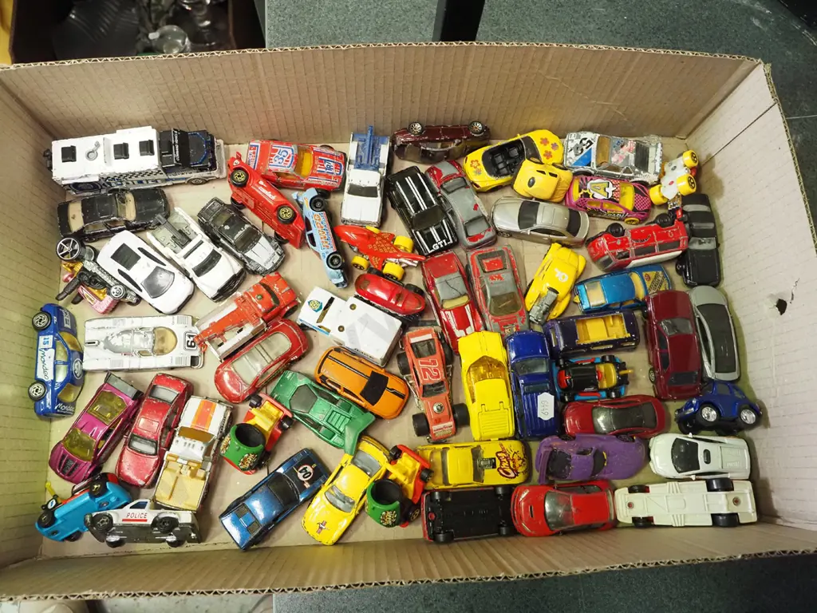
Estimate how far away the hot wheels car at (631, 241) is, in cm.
46.7
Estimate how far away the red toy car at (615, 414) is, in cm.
42.1
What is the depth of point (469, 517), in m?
0.410
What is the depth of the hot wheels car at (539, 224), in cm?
45.0
